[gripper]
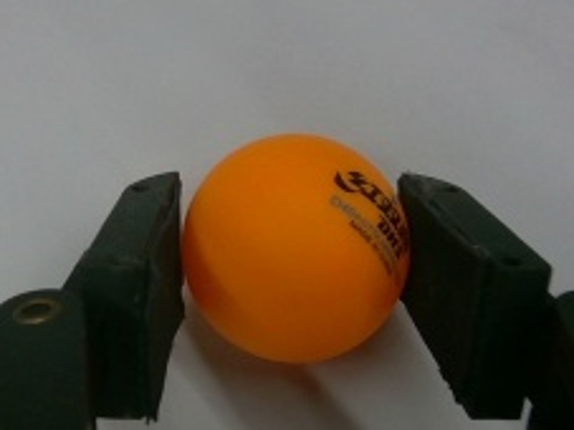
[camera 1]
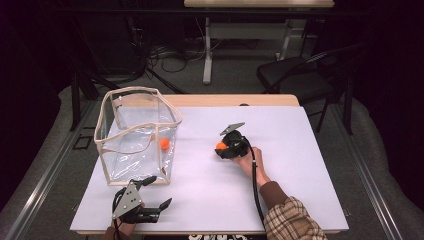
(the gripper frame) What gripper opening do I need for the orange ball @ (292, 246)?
Maybe 0.034 metres.

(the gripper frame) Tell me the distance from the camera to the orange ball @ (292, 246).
Approximately 0.073 metres.

